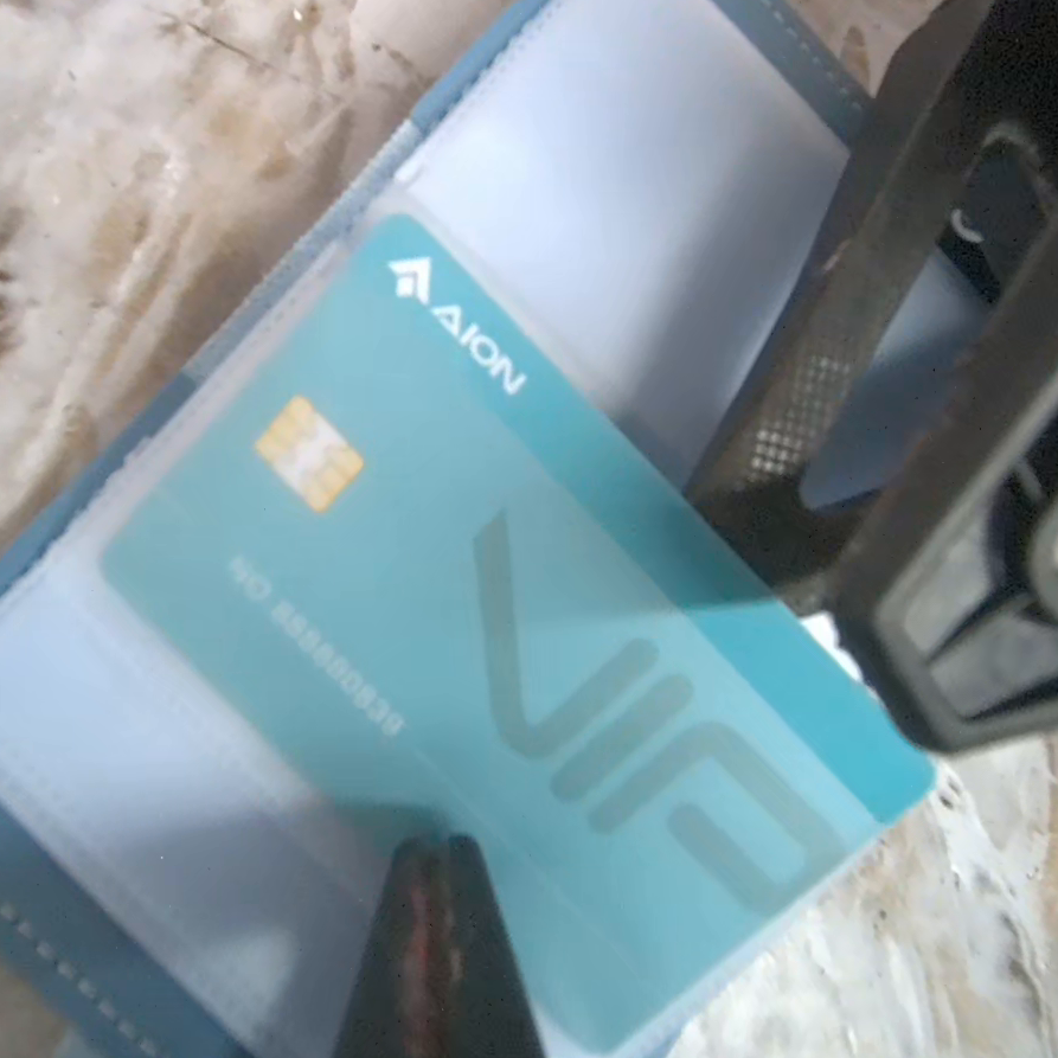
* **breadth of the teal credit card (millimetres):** 54
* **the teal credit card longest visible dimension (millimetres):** 91
